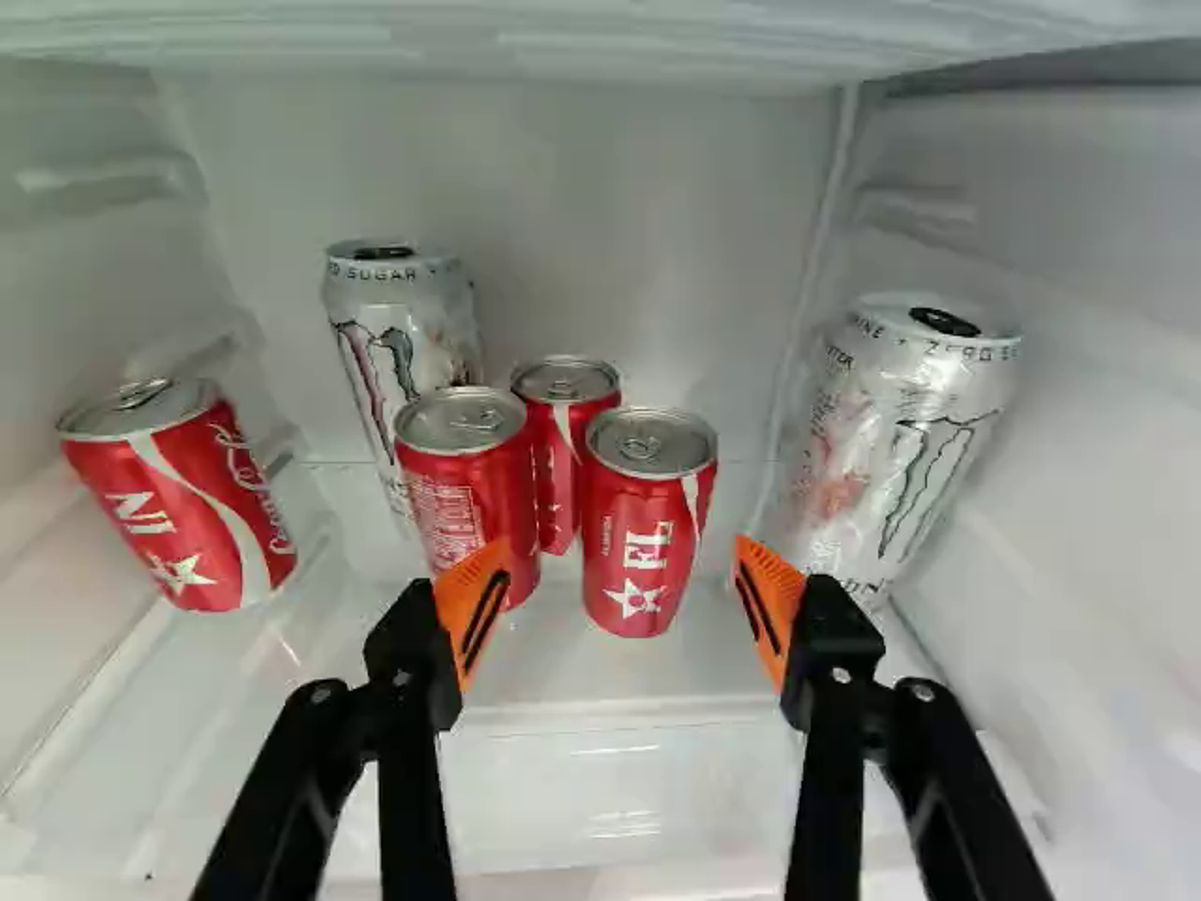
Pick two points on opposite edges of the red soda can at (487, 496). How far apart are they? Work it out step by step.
Actual size ≈ 5.1 cm
Endpoints: (410, 503), (533, 493)
Size in pixels = √((533 - 410)² + (503 - 493)²) = 123 px
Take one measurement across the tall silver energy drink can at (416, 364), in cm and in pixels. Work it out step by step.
Actual size ≈ 5.9 cm
Endpoints: (354, 385), (479, 345)
Size in pixels = √((479 - 354)² + (385 - 345)²) = 131 px
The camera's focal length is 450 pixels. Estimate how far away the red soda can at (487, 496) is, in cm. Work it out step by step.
Depth = focal length · actual size / size in pixels = 450 · 5.1 / 123 = 18.7 cm
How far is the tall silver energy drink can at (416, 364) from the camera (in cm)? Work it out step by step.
Depth = focal length · actual size / size in pixels = 450 · 5.9 / 131 = 20.3 cm
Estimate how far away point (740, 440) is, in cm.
36.3
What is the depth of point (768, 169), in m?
0.262
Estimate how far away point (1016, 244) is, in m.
0.170
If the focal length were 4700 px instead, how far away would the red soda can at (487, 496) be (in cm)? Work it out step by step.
Depth = focal length · actual size / size in pixels = 4700 · 5.1 / 123 = 194.9 cm
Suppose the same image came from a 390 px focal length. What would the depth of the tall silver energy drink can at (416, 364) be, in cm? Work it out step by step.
Depth = focal length · actual size / size in pixels = 390 · 5.9 / 131 = 17.6 cm
